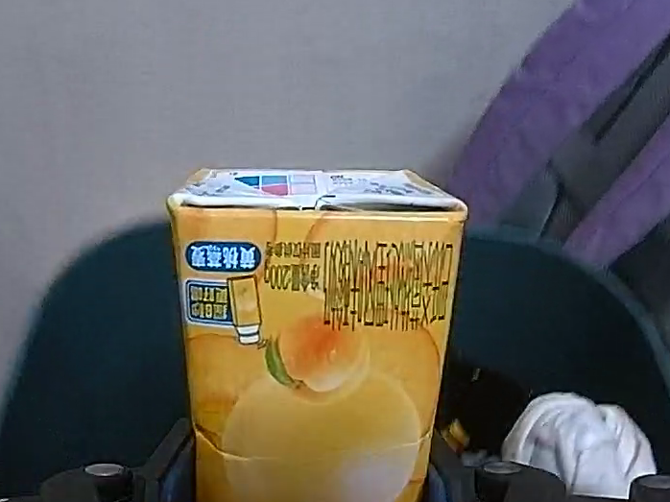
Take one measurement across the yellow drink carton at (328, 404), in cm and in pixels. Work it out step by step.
Physical span ≈ 3.9 cm
Edges: (191, 403), (436, 405)
Span in the image = sqrt((436 - 191)^2 + (405 - 403)^2) = 245 px
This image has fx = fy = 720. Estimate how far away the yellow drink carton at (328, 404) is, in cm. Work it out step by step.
Distance = focal length * physical span / span in the image = 720 * 3.9 / 245 = 11.5 cm
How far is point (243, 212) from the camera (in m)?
0.103
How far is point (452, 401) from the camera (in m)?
0.307
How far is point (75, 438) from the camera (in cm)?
25.6
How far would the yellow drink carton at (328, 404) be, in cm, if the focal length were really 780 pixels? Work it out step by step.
Distance = focal length * physical span / span in the image = 780 * 3.9 / 245 = 12.4 cm
